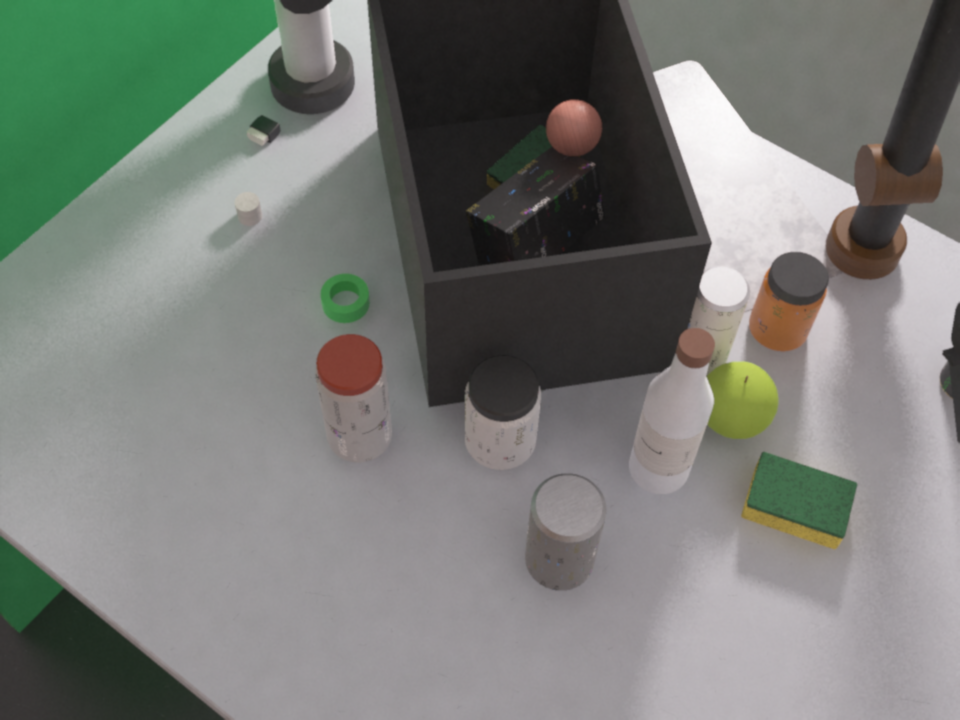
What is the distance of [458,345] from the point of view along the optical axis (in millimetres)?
1181

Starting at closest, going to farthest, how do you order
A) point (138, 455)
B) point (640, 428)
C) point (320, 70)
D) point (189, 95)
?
point (640, 428)
point (138, 455)
point (320, 70)
point (189, 95)

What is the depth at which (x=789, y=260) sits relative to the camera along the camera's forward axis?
49.28 inches

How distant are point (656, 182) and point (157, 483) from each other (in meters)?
0.572

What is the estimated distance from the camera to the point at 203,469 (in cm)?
123.2

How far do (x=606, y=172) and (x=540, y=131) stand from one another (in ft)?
0.292

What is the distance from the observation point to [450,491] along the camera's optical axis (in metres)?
1.224

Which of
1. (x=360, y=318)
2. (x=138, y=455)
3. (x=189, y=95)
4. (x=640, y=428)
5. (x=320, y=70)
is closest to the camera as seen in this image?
(x=640, y=428)

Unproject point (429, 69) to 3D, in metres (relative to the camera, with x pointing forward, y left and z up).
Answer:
(1.385, 0.056, 0.322)

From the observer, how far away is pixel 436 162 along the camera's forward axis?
1437 mm

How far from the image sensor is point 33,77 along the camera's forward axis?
1.372 meters

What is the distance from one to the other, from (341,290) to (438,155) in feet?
0.704

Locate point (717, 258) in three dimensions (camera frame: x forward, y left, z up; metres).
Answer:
(1.375, -0.262, 0.112)

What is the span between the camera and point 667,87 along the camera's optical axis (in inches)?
59.35

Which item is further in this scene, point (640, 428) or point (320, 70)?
point (320, 70)

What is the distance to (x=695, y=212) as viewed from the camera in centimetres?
112.9

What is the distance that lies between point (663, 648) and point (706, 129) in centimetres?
63.7

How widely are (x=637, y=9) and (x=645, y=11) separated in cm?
1.5

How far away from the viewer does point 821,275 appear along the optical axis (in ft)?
4.077

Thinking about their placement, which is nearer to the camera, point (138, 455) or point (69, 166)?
point (138, 455)

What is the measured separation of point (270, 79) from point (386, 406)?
0.492 m

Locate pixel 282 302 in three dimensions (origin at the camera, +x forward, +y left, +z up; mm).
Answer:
(1337, 211, 62)

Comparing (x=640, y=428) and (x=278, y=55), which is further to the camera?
(x=278, y=55)
